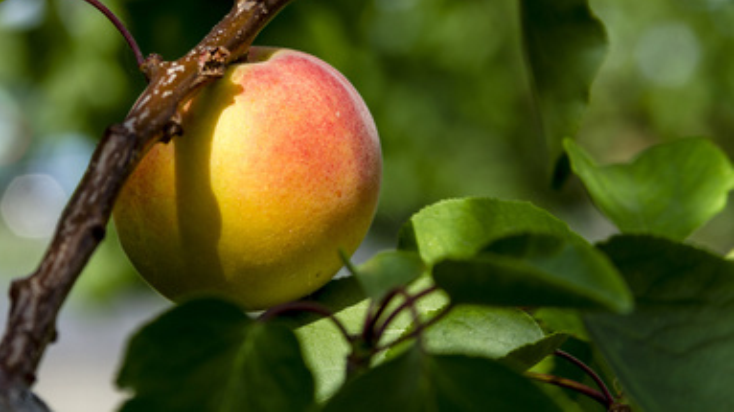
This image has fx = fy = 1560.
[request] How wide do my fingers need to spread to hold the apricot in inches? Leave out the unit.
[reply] 1.8
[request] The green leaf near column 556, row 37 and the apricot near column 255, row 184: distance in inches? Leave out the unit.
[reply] 3.6
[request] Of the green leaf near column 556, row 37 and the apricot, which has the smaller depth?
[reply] apricot
